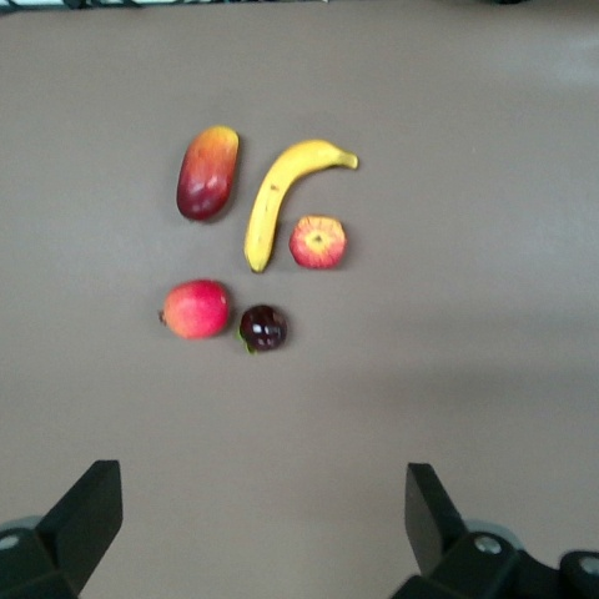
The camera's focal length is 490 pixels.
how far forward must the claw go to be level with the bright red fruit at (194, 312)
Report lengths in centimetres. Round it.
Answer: 42 centimeters
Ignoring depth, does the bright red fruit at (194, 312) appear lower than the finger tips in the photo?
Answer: no
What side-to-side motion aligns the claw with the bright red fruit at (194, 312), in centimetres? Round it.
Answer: 11 centimeters left
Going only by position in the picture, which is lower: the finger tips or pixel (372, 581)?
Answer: pixel (372, 581)
